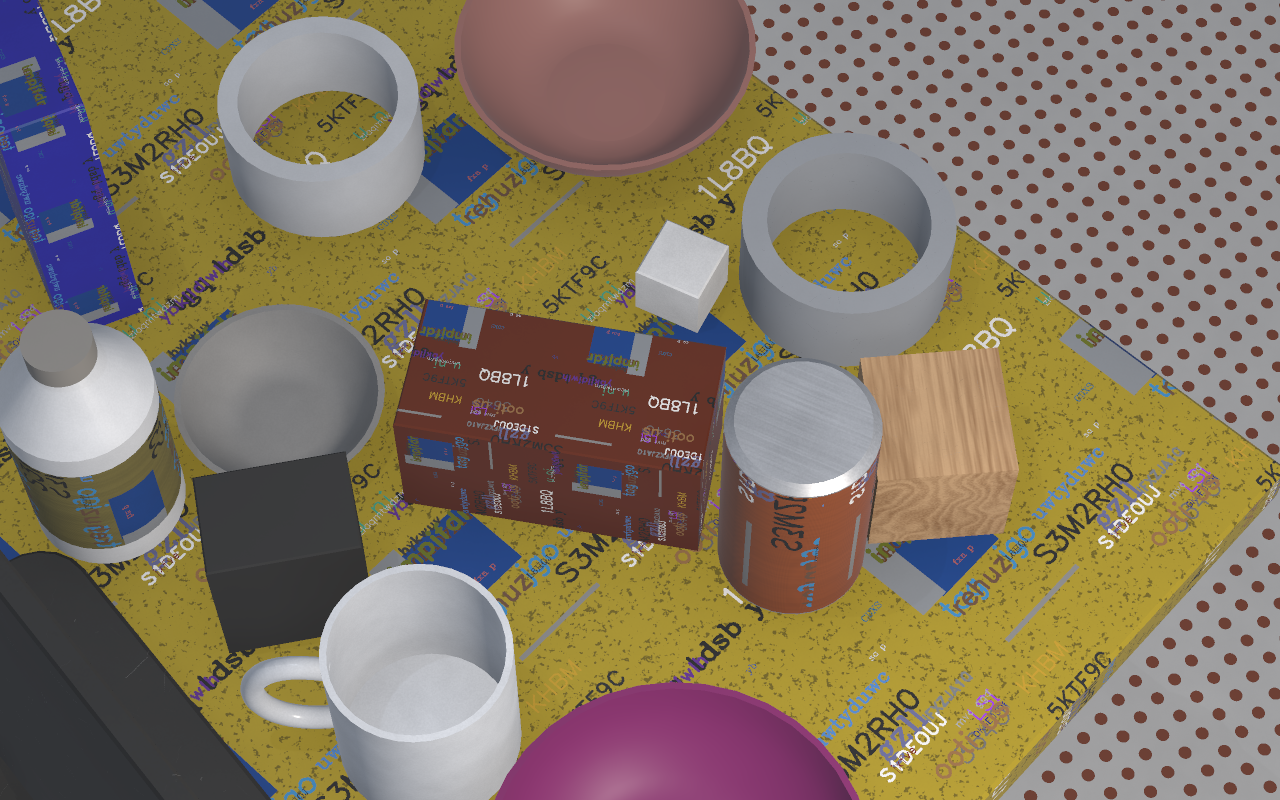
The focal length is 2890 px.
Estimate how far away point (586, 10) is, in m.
1.44
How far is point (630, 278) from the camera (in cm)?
137.4
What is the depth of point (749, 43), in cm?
138.7
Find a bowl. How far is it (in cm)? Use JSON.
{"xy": [604, 77], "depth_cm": 142.5}
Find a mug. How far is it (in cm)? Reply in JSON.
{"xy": [409, 682], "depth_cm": 126.8}
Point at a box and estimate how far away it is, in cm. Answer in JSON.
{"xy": [560, 423], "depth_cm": 125.0}
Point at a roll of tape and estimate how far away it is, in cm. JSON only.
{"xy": [850, 186], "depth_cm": 137.5}
